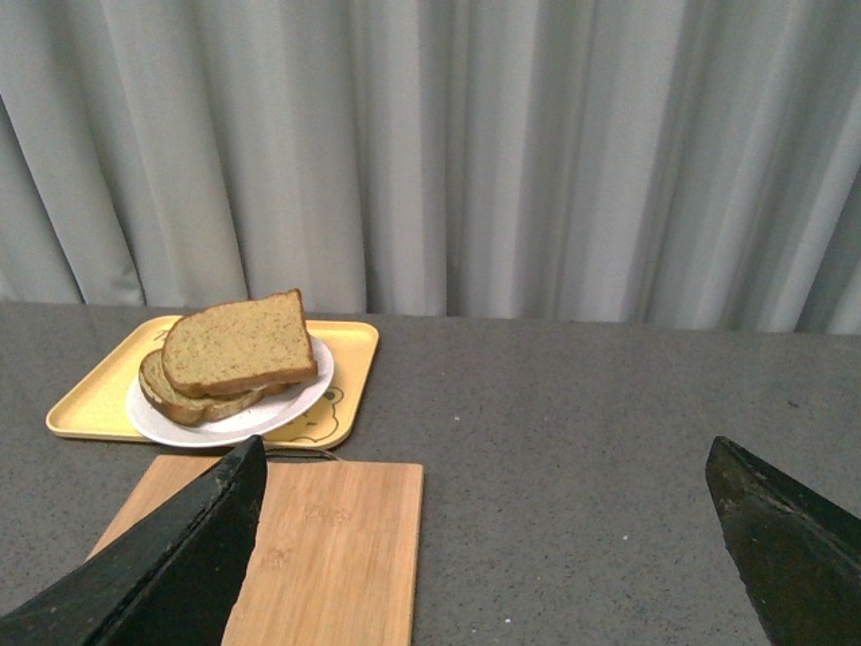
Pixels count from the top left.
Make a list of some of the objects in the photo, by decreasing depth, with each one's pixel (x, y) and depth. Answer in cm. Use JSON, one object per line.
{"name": "gray curtain", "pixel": [671, 163], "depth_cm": 64.0}
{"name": "yellow tray", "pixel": [94, 409], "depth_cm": 55.1}
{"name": "white plate", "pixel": [269, 413], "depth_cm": 51.9}
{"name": "bread slice", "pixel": [234, 347], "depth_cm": 51.4}
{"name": "bread slice", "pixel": [176, 407], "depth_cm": 49.5}
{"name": "wooden cutting board", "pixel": [332, 561], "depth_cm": 38.1}

